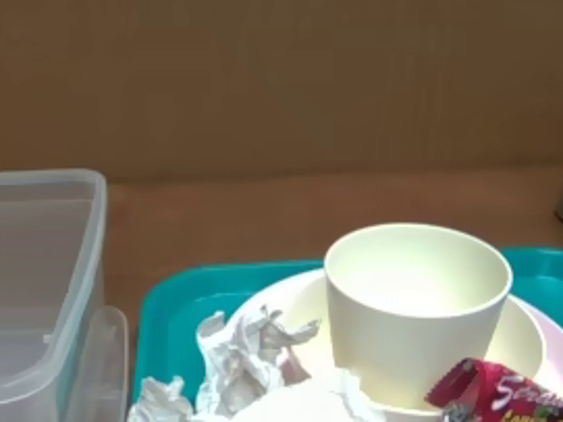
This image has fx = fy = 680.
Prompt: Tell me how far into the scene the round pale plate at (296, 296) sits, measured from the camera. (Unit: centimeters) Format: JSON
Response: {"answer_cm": 40.2}

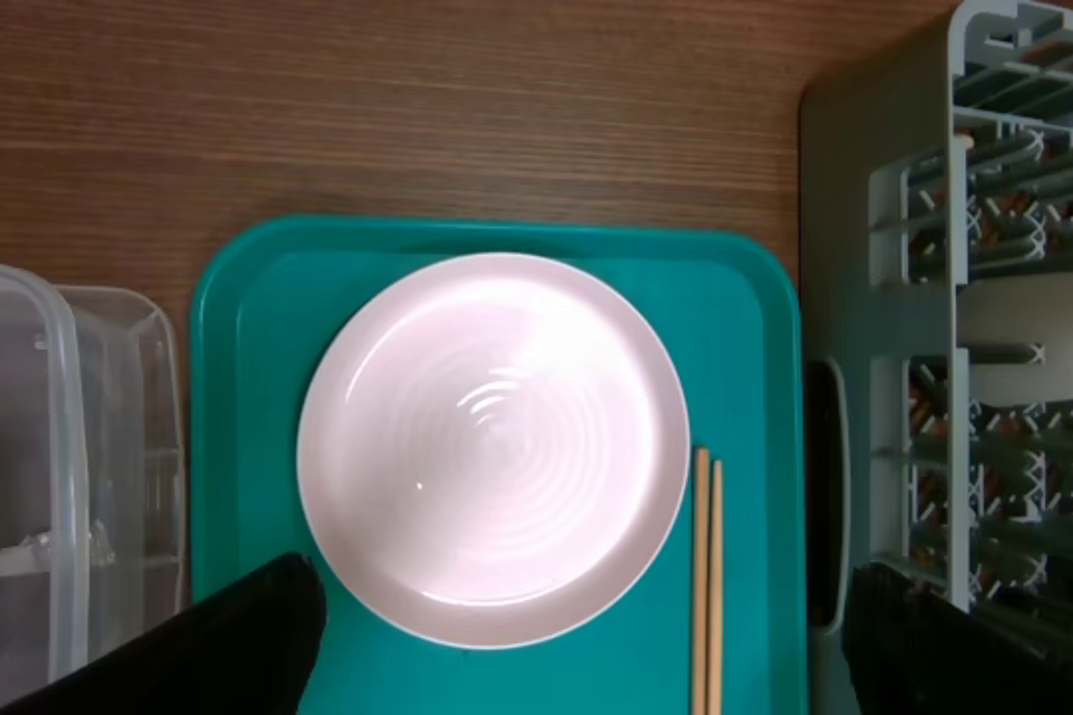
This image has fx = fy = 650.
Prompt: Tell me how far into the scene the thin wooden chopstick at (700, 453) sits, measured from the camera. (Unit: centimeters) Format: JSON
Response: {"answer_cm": 35.0}

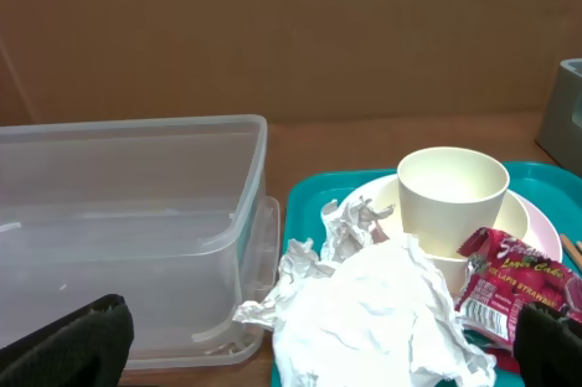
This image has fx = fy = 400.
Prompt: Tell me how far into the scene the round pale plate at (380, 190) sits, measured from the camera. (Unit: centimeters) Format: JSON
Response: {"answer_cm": 40.5}

